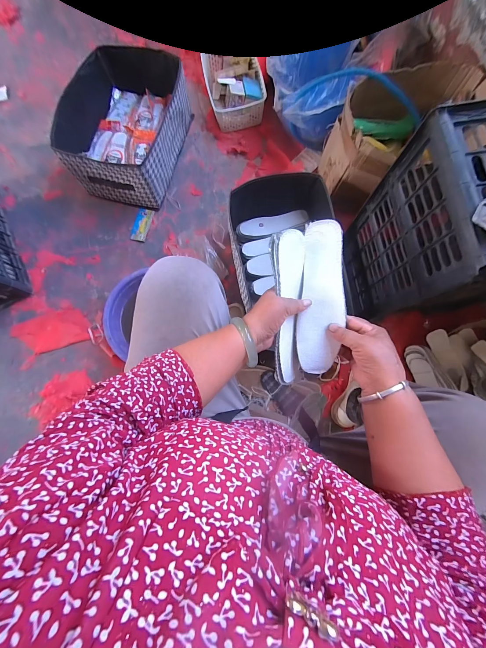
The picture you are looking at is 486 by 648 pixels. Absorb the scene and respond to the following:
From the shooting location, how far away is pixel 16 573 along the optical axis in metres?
0.131

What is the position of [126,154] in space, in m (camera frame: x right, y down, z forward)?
(-0.403, -0.585, 0.865)

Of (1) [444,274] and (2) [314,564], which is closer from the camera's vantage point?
(2) [314,564]

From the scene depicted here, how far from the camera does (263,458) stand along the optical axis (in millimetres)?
233

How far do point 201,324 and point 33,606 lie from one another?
0.281 metres

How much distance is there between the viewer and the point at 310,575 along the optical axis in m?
0.159

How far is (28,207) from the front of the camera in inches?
36.21

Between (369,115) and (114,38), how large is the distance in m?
1.145

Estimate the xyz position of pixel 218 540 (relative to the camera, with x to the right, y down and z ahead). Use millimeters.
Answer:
(-16, 143, 165)

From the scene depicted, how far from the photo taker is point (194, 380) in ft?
0.999

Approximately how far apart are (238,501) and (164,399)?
13.8 cm

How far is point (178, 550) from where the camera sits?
0.504 ft

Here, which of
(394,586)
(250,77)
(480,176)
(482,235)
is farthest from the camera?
(250,77)

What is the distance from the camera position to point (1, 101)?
99.6 cm

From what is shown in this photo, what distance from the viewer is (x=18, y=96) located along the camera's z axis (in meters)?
1.000

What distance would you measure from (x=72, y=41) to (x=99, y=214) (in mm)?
892

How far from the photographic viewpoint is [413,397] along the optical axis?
30.3 cm

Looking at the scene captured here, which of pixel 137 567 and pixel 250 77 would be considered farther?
pixel 250 77

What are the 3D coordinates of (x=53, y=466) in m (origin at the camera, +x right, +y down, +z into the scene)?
(-0.133, 0.100, 0.175)

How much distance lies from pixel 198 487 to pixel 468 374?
89.6 cm

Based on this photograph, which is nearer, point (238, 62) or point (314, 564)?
point (314, 564)

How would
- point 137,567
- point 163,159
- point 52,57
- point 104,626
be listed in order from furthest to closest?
1. point 52,57
2. point 163,159
3. point 137,567
4. point 104,626

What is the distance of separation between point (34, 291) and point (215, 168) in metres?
0.776
